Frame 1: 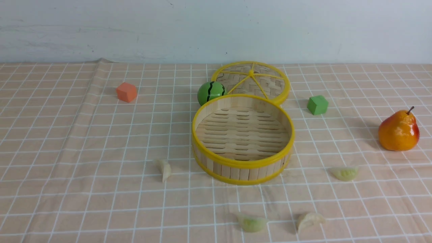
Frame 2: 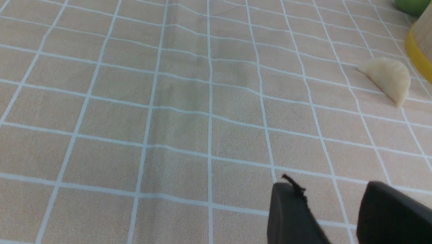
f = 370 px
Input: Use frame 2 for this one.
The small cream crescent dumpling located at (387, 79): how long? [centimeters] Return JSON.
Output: {"result_cm": 5.6}
